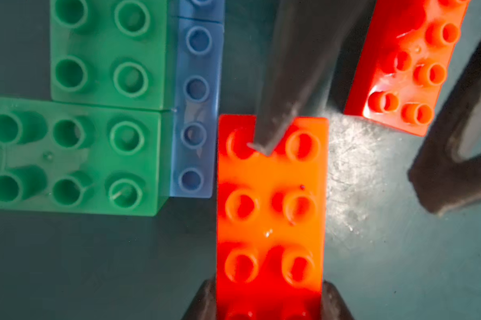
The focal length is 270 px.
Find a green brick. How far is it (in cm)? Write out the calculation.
Pixel: (18, 154)
Edges: (40, 210), (47, 101)
Apparent size = sqrt((47 - 40)^2 + (210 - 101)^2) = 109 px
True size: about 3.1 cm
Distance from the camera = focal length * true size / apparent size = 270 * 3.1 / 109 = 7.7 cm
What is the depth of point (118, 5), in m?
0.077
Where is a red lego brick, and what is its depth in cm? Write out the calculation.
Pixel: (413, 34)
Edges: (368, 31), (450, 57)
Apparent size = sqrt((450 - 368)^2 + (57 - 31)^2) = 86 px
True size: about 3.7 cm
Distance from the camera = focal length * true size / apparent size = 270 * 3.7 / 86 = 11.6 cm
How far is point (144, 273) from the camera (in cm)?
12.4
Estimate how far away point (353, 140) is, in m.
0.133
